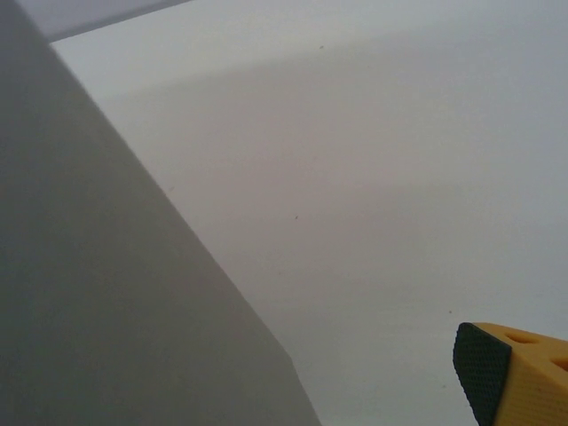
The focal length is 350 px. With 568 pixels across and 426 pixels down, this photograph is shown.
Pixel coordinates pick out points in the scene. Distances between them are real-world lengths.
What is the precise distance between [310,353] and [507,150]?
6.69 inches

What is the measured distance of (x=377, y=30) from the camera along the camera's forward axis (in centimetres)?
27.8

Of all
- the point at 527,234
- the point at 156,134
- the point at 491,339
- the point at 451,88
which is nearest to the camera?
the point at 491,339

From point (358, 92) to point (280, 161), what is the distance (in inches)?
3.10

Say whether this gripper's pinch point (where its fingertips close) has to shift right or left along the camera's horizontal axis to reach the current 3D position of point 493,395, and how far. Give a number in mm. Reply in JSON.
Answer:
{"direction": "right", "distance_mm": 48}

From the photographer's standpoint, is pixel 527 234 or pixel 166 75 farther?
pixel 166 75

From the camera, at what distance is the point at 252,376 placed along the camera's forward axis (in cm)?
19.6

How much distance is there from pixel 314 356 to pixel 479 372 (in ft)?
0.389

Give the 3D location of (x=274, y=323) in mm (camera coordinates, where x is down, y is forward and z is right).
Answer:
(66, 205, -7)

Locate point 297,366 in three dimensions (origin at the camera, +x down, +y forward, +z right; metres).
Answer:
(0.085, 0.192, 0.007)

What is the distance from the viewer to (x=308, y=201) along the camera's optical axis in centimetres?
23.2

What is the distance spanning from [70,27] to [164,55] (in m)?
0.188

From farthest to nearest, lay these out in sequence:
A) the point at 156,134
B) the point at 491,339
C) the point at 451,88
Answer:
the point at 156,134
the point at 451,88
the point at 491,339

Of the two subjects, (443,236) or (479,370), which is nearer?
(479,370)

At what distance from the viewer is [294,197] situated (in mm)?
236

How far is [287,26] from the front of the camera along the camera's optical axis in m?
0.309

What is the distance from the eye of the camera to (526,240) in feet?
0.615

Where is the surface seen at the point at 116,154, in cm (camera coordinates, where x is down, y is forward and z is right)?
(-5.0, 29.8, -14.6)

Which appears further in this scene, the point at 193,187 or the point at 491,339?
the point at 193,187

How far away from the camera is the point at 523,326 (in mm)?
172

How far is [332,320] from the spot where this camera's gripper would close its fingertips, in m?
0.110

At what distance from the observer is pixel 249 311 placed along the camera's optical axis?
0.696 feet

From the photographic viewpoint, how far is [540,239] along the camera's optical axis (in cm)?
18.6

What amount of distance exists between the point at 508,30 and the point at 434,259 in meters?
0.181

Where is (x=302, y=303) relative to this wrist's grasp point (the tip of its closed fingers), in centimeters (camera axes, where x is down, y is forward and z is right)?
(1.9, 11.2, 0.9)

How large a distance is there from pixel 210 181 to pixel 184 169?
0.092 feet

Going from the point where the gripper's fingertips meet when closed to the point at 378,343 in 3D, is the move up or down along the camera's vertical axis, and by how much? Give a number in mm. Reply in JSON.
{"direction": "down", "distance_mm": 35}
